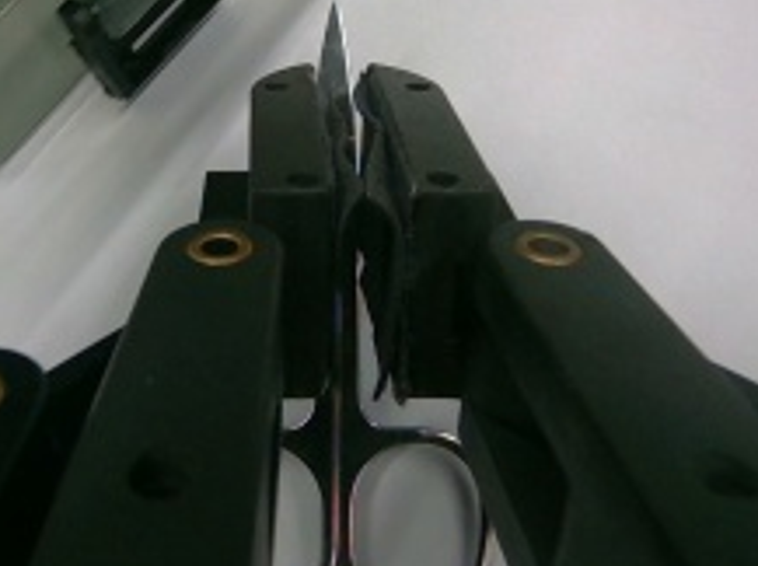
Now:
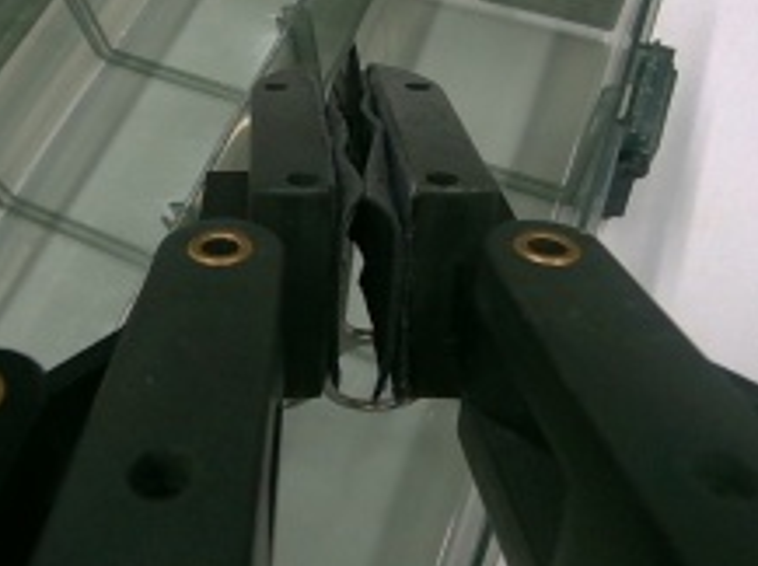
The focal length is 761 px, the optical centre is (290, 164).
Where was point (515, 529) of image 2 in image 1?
on the gripper
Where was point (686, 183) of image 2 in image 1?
out of view
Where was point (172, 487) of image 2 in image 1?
on the gripper
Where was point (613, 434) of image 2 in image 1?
on the gripper
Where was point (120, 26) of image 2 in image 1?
out of view
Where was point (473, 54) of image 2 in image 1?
out of view
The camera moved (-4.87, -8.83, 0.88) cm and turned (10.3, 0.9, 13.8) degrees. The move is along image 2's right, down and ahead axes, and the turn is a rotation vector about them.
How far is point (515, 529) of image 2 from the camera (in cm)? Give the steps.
Match in image 1: it moves with the camera, so can't triangulate
Depth by eye ~ 7.3 cm
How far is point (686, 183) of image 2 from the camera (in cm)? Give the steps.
Match in image 1: out of view, so can't triangulate
Depth by eye ~ 16.8 cm
